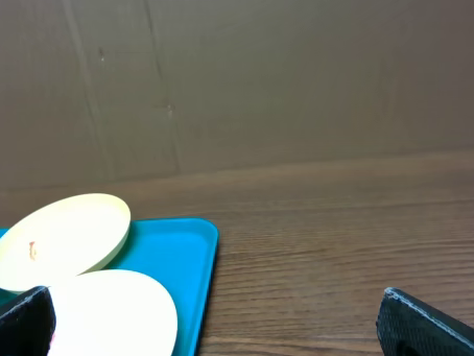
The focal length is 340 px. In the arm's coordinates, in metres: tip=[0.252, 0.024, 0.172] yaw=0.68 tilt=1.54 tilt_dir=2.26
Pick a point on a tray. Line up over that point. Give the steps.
Tray: at (187, 257)
Going straight down, the gripper lands: below the image
Gap right in the image ≈ -0.064 m
Gap up in the image ≈ 0.259 m
Image right, in the arm's axes = (cos(yaw), sin(yaw)) = (cos(0.68), sin(0.68)) = (0.778, 0.629)
Image up, in the arm's axes = (-sin(yaw), cos(yaw)) = (-0.629, 0.778)
Move = gap right · image right + gap up · image up = -0.064 · (0.778, 0.629) + 0.259 · (-0.629, 0.778) = (-0.213, 0.161) m
New position = tip + move = (0.252, 0.024) + (-0.213, 0.161) = (0.039, 0.185) m
Distance to move = √((-0.213)² + 0.161²) = 0.267 m
Lined up before the move (within 0.02 m)? 0.267 ≥ 0.02, so no
